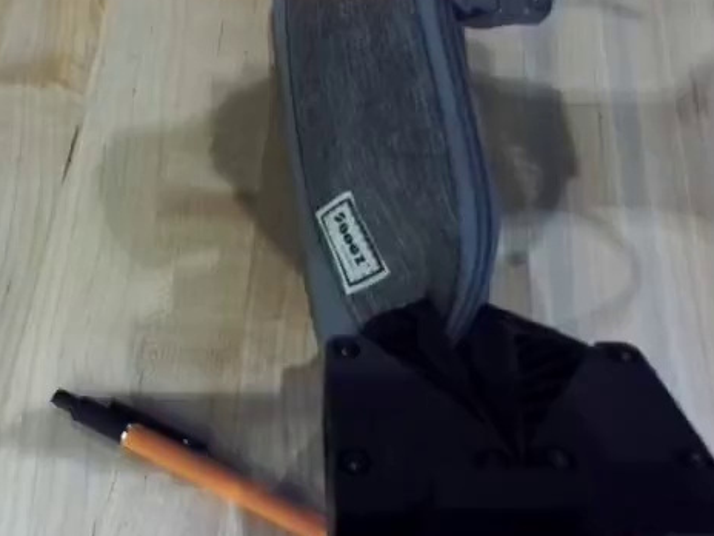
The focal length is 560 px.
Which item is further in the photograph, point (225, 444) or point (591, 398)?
point (225, 444)

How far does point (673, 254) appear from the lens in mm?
303

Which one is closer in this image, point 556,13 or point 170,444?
point 170,444

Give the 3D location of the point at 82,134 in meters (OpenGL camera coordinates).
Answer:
(-0.132, 0.064, -0.260)

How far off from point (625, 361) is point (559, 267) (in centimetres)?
15.5

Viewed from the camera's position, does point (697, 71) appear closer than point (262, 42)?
No

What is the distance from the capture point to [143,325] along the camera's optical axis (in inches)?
9.31

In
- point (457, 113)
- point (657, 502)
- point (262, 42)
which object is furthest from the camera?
point (262, 42)

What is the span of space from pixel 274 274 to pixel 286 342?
32 mm

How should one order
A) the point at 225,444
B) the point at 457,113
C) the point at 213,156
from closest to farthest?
the point at 457,113 → the point at 225,444 → the point at 213,156

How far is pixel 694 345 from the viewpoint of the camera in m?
0.288

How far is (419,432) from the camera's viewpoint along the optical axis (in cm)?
11.7

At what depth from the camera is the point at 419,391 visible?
0.130 meters

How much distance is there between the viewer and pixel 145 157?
26.2cm

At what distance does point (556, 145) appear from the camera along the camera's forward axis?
0.312 metres

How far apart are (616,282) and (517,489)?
0.737 ft

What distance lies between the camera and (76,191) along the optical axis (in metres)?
0.250

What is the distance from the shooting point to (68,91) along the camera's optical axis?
265 millimetres

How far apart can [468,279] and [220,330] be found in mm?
112

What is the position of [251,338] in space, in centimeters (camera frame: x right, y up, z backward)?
(-4.7, -3.1, -24.4)

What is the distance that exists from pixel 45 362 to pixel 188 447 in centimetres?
7.0

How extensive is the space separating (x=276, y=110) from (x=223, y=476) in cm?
17.7

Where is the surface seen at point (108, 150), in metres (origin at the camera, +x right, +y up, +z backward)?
(-0.119, 0.056, -0.259)
